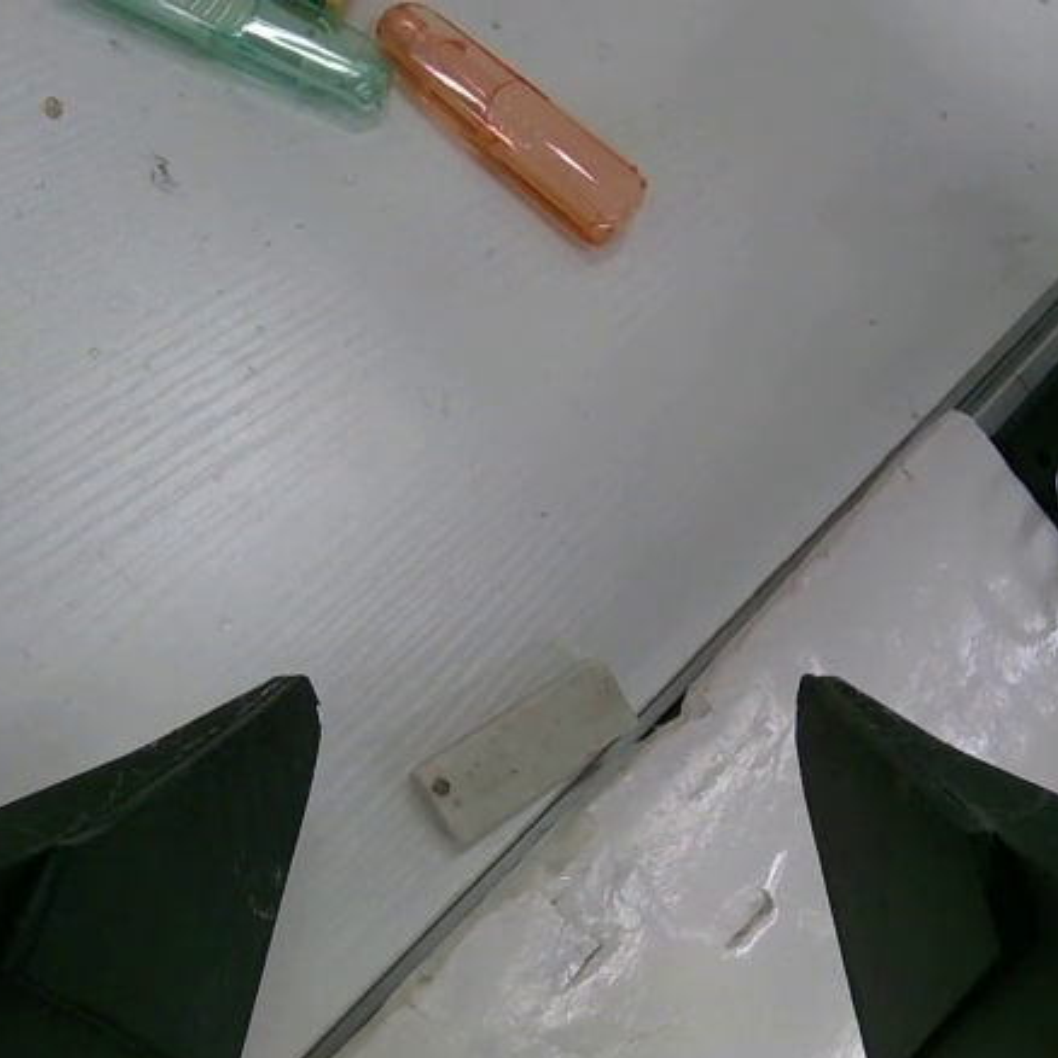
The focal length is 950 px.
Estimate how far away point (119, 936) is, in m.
0.088
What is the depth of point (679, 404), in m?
0.274
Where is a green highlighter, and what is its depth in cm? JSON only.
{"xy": [293, 42], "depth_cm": 23.9}
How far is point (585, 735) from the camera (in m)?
0.234
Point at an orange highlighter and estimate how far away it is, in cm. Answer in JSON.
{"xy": [464, 85], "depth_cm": 25.5}
